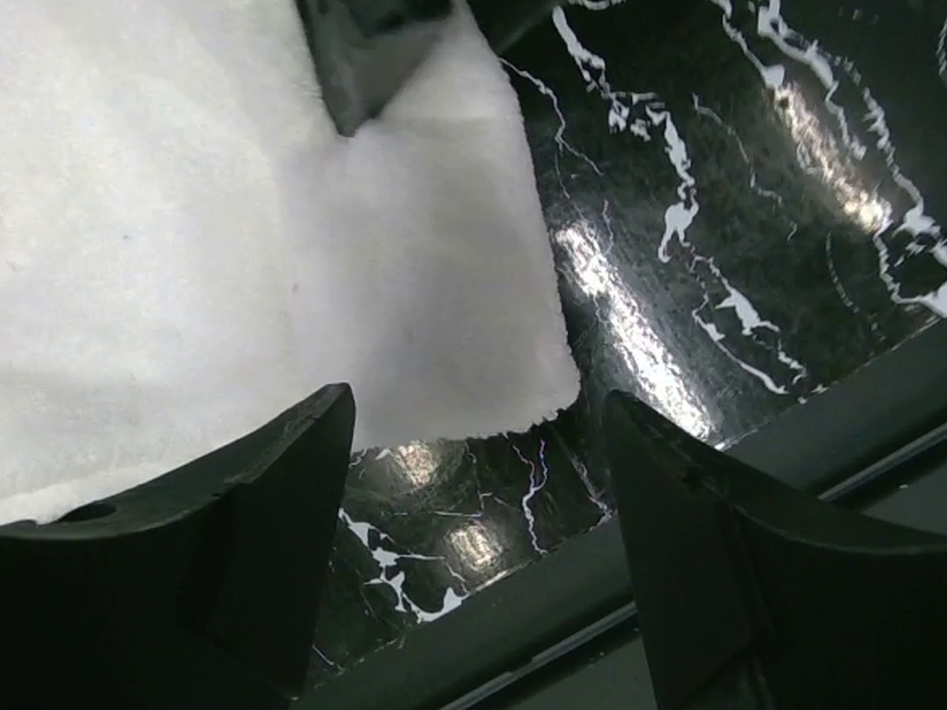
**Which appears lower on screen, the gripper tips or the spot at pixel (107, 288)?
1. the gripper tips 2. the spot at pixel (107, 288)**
1.

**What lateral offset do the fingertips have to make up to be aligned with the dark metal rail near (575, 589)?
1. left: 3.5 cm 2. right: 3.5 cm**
2.

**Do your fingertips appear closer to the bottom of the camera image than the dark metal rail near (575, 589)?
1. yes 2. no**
2.

